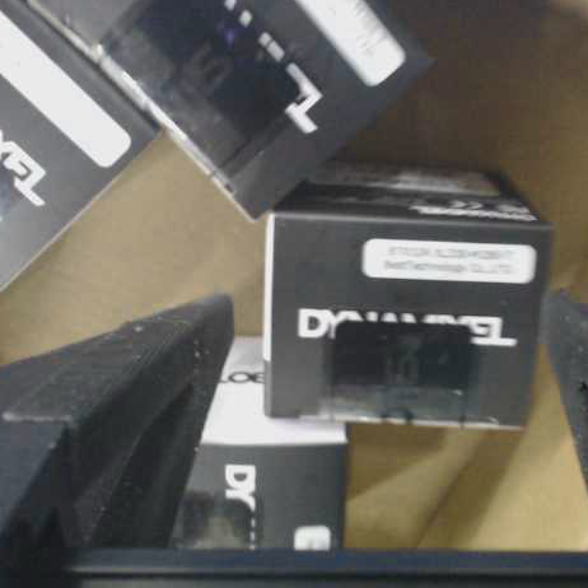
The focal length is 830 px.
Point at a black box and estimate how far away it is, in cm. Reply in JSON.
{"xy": [386, 256], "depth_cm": 17.0}
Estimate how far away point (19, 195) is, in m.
0.16
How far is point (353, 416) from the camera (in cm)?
18.3
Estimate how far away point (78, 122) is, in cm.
15.7
